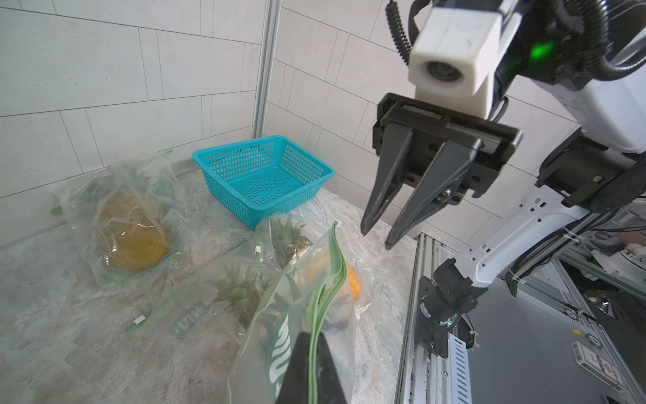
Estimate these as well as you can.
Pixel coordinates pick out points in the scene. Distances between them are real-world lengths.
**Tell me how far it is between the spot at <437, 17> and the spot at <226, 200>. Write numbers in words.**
fifty-six centimetres

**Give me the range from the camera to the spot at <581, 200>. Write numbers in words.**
thirty-two centimetres

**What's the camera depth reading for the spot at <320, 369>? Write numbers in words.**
seven centimetres

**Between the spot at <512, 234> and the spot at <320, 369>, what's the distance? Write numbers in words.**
forty-seven centimetres

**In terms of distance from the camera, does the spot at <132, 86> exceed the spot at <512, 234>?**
yes

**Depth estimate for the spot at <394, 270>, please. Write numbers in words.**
sixty-two centimetres

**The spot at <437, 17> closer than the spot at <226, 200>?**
yes

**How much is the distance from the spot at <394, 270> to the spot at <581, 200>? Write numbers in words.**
thirty-eight centimetres

